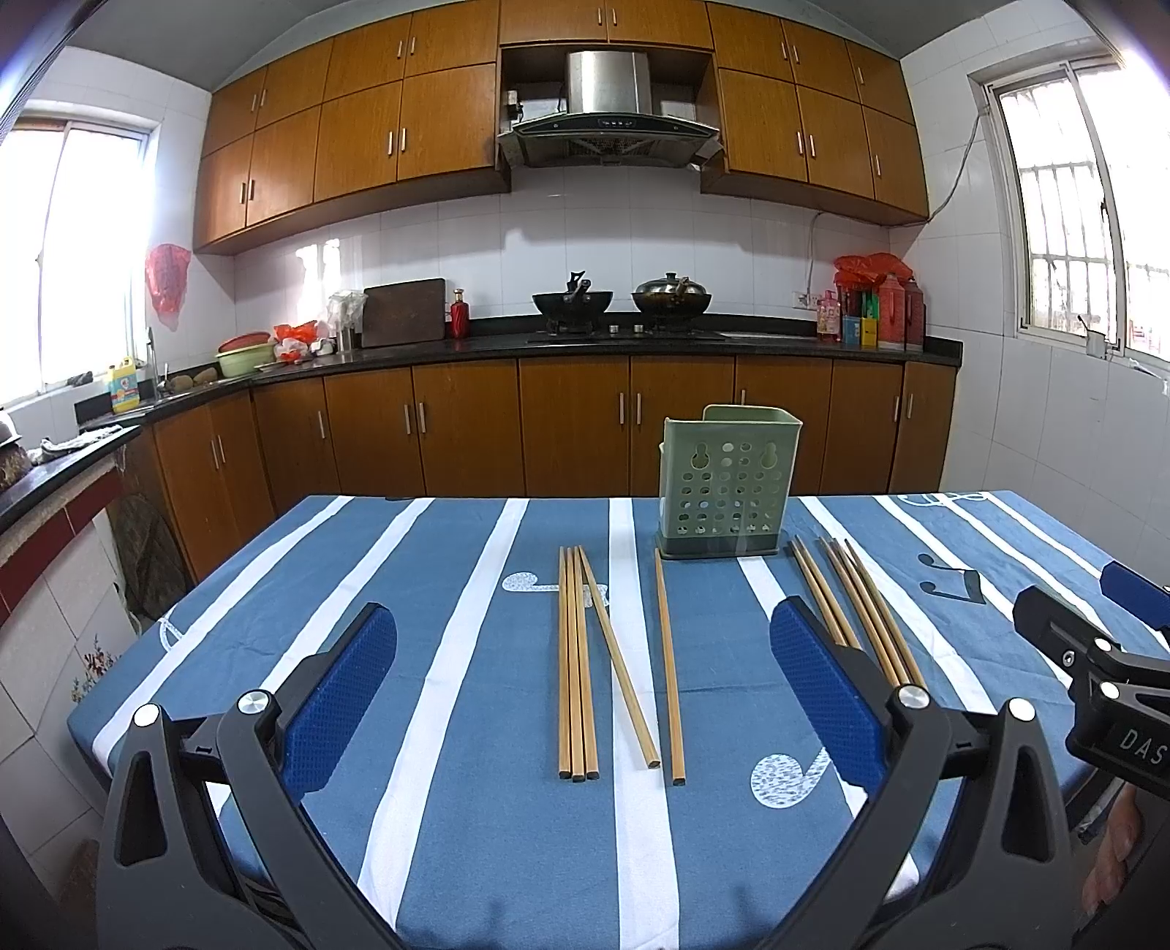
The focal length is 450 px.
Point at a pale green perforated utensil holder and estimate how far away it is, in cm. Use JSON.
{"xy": [725, 476], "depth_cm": 40.8}
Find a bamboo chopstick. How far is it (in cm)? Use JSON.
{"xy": [603, 614], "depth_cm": 35.4}
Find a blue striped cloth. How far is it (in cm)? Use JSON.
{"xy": [448, 812], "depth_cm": 18.2}
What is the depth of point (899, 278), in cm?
158.6
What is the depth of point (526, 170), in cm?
171.1
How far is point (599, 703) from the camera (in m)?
0.267
